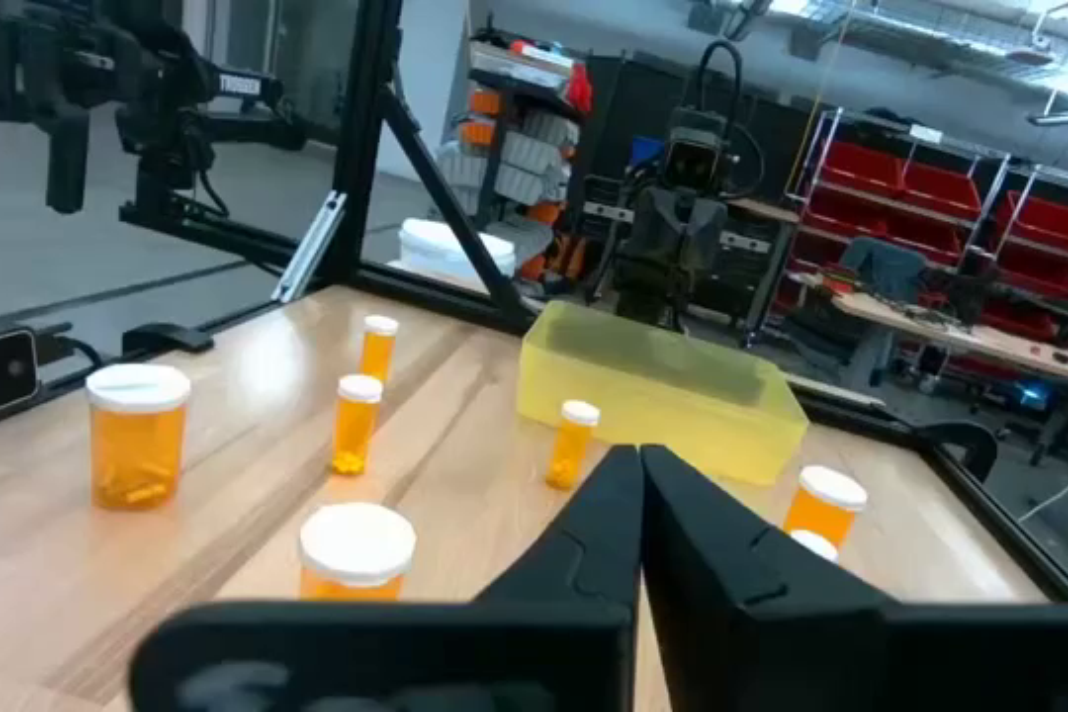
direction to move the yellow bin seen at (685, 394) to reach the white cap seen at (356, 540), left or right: left
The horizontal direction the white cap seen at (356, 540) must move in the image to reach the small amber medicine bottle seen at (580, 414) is right.
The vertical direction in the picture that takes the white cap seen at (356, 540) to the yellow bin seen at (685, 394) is up.
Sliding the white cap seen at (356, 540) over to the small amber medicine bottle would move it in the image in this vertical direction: up.
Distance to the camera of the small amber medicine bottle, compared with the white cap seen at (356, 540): farther.
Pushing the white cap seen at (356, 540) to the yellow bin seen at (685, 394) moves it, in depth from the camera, farther
